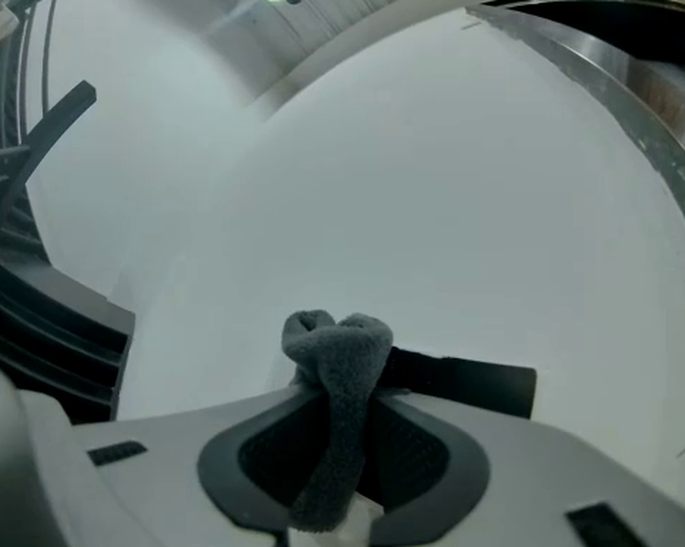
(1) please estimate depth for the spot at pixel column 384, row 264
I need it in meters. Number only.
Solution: 0.158
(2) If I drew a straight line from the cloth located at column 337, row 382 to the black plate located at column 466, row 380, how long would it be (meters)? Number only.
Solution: 0.061
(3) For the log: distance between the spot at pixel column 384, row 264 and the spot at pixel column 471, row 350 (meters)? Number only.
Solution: 0.085
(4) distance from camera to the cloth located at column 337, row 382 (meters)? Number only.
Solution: 0.087
